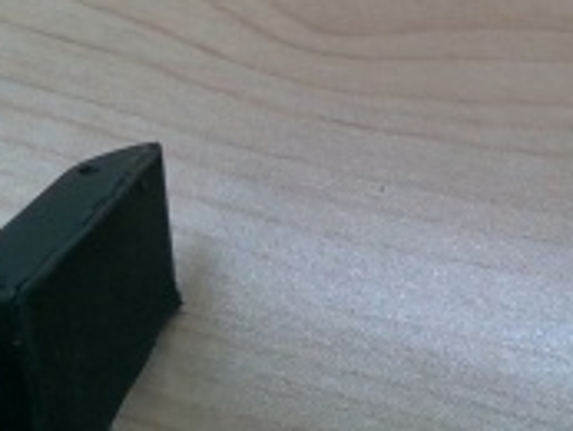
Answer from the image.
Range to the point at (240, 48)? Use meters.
0.124 m
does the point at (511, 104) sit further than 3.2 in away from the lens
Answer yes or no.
Yes
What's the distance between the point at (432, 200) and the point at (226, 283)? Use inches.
1.3 in
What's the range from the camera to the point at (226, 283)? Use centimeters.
10.8 cm
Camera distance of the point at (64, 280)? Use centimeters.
6.9 cm
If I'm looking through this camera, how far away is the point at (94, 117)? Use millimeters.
122 mm
